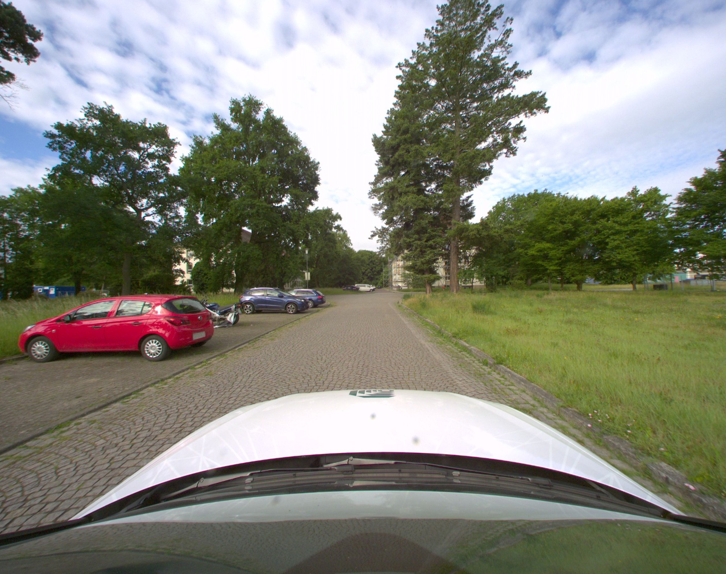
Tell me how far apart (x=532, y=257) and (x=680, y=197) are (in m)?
13.5

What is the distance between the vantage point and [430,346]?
6861mm

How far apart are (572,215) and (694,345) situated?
28.2 m

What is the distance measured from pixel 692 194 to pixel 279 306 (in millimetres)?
30352

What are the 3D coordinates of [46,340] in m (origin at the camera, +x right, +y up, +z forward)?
(-7.17, -1.18, 6.35)

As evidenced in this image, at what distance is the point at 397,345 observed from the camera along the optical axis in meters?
6.79

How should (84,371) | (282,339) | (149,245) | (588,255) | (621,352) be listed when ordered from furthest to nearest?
(588,255)
(149,245)
(282,339)
(84,371)
(621,352)

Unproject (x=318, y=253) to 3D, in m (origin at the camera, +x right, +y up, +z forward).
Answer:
(-10.90, 8.30, 68.22)

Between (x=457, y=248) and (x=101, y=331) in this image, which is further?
(x=457, y=248)

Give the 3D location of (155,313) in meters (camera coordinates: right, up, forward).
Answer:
(-4.75, -0.60, 6.36)

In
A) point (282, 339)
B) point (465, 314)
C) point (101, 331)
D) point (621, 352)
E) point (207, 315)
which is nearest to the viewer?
point (621, 352)

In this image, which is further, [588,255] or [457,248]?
[588,255]

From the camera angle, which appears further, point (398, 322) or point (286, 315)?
point (286, 315)

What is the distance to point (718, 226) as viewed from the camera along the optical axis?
1998 cm

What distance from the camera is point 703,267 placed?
62.5 ft

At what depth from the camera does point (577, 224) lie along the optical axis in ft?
96.2

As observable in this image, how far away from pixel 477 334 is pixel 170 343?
24.5ft

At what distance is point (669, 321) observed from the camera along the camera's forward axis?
8737 mm

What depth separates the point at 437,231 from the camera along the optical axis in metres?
28.0

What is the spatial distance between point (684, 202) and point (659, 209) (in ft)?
12.4

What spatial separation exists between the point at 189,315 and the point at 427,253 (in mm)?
23422

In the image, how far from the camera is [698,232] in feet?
61.3

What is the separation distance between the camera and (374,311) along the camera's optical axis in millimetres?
16311
